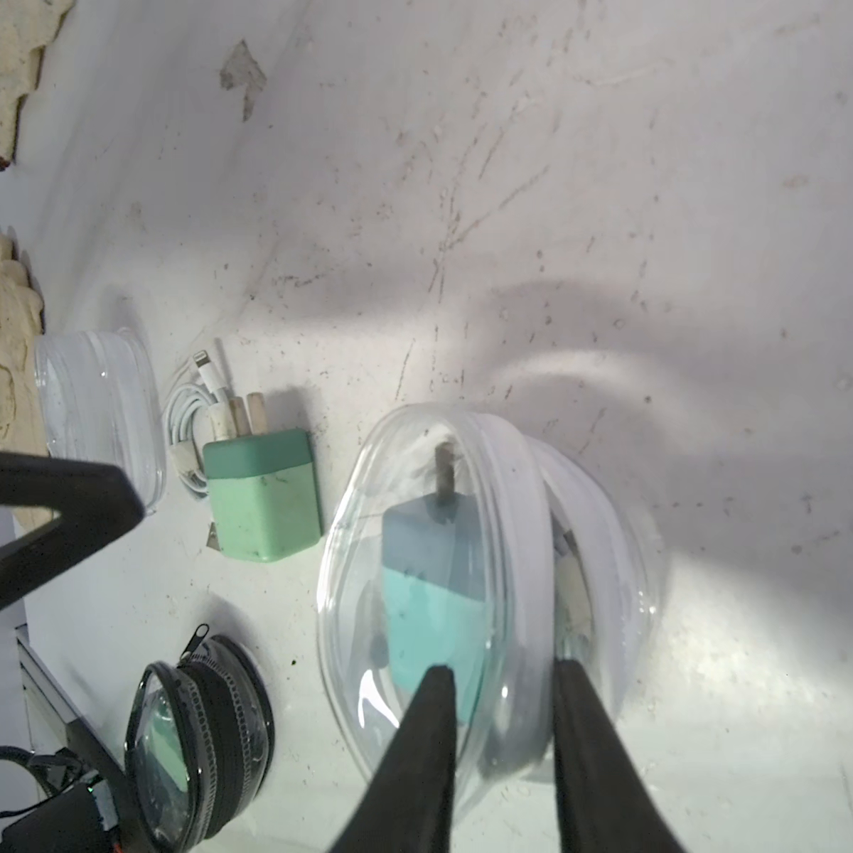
Operator: How far should you strafe to line up with the loose mint adapter at 263,502 (cm)?
Robot: left 8.9 centimeters
Operator: For this image, determine the depth of the loose mint adapter at 263,502. (in cm)
Robot: about 18.0 centimeters
